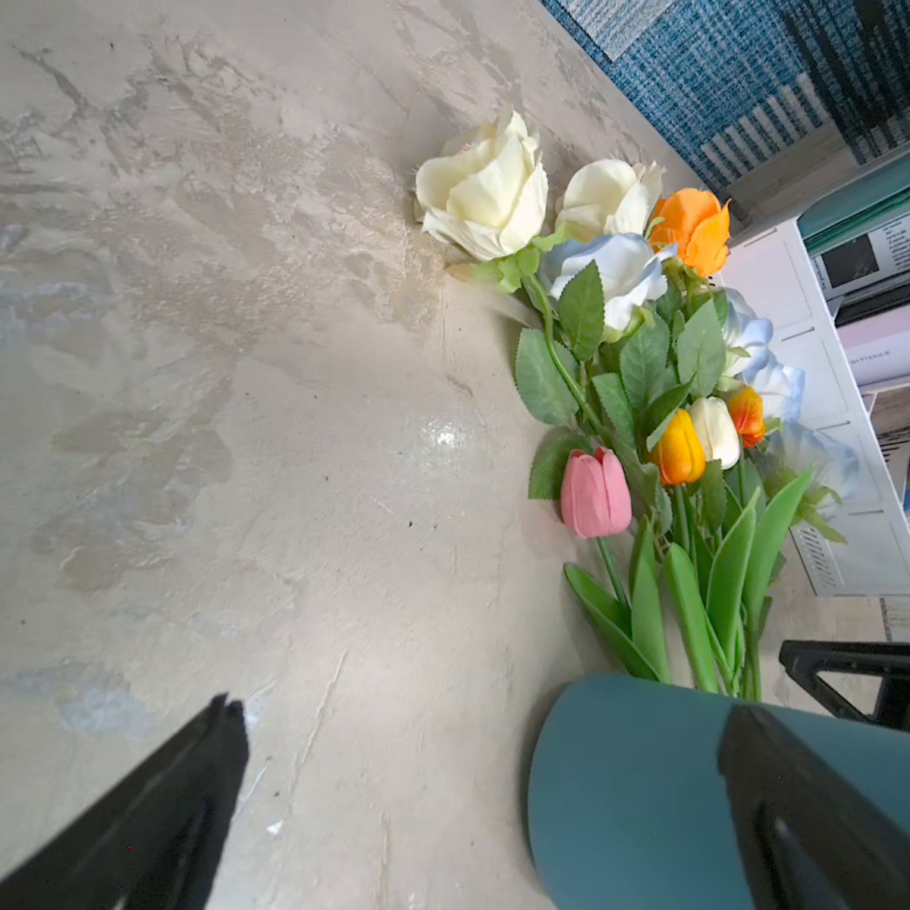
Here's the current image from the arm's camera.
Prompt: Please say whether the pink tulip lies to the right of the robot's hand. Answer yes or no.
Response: yes

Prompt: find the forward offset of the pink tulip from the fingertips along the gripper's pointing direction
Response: 16.0 cm

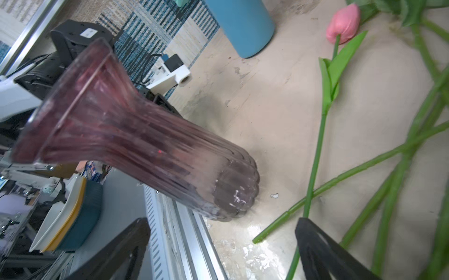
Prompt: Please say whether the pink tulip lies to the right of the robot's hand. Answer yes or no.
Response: yes

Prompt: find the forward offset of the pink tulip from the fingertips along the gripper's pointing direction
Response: 19.4 cm

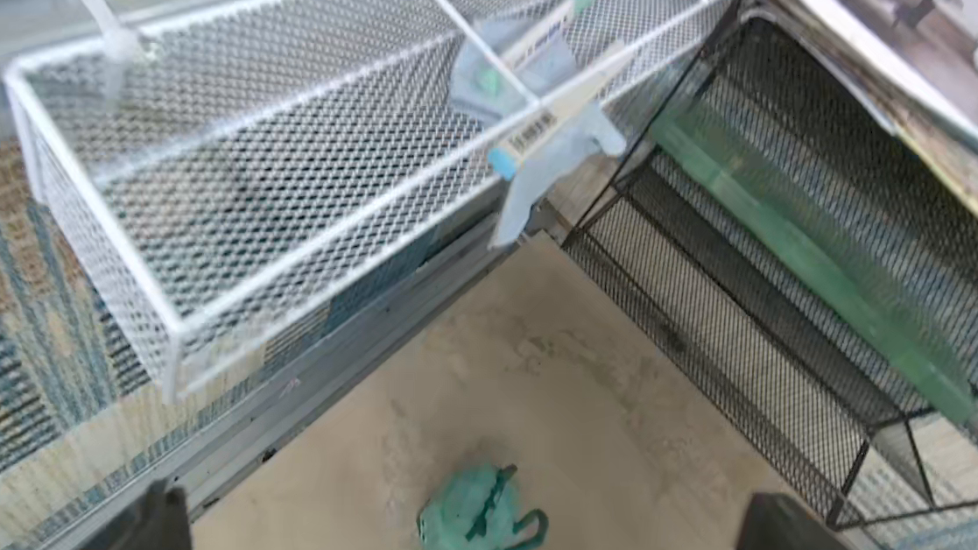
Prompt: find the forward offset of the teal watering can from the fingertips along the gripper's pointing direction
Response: 19.9 cm

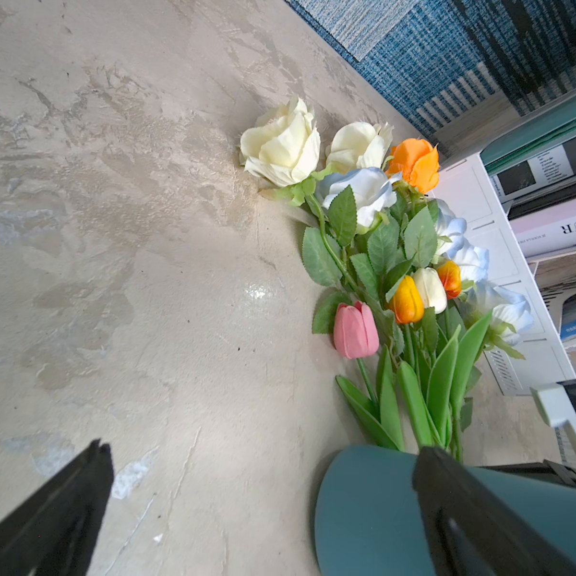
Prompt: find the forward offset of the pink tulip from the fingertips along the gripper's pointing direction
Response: 15.9 cm

